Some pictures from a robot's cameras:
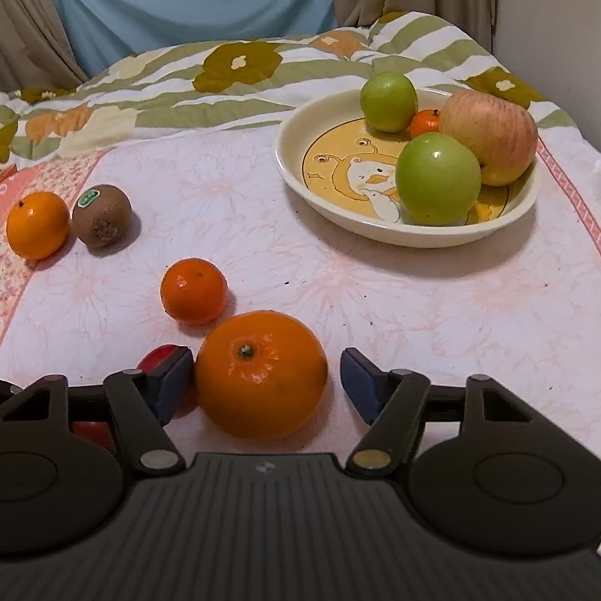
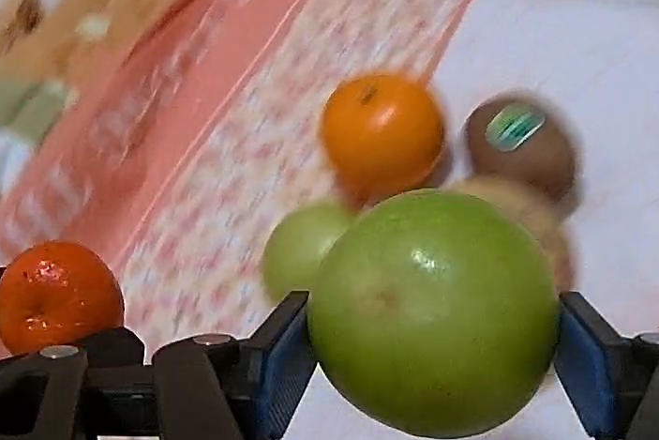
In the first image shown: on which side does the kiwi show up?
Left.
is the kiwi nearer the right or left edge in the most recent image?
Right.
